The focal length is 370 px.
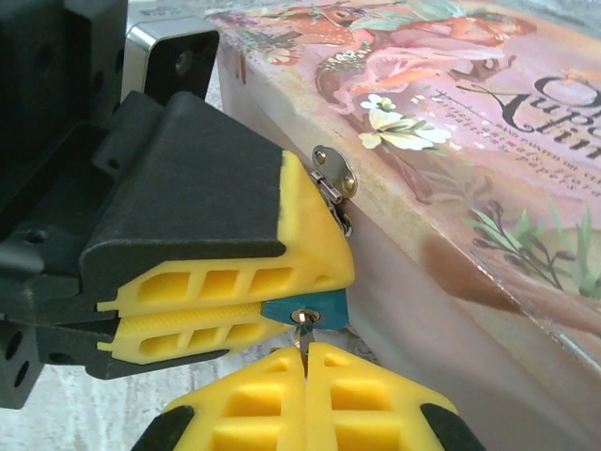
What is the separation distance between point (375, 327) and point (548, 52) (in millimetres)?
159

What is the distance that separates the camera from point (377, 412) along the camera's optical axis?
0.204ft

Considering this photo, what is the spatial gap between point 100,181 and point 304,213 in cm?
4.6

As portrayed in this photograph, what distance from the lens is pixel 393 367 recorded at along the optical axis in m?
0.166

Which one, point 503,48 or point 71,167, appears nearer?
point 71,167

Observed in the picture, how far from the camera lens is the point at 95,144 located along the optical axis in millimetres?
85

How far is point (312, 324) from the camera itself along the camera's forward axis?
0.104 metres

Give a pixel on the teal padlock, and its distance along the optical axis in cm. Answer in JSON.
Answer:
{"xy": [305, 312], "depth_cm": 10.1}

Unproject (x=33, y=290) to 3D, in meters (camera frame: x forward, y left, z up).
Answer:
(0.062, 0.046, -0.011)

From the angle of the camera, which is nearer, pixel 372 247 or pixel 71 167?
pixel 71 167

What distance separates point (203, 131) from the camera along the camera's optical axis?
0.091 metres

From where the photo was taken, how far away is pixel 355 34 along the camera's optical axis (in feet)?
0.601

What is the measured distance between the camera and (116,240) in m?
0.061

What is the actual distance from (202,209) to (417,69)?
136 mm

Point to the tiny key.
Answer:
[302, 339]

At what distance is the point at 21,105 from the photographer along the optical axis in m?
0.065

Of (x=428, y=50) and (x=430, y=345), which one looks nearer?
(x=430, y=345)

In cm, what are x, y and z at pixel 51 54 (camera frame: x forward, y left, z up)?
(7.1, 4.9, 3.3)

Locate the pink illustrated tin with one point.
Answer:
(451, 141)

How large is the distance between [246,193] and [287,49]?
11.3cm
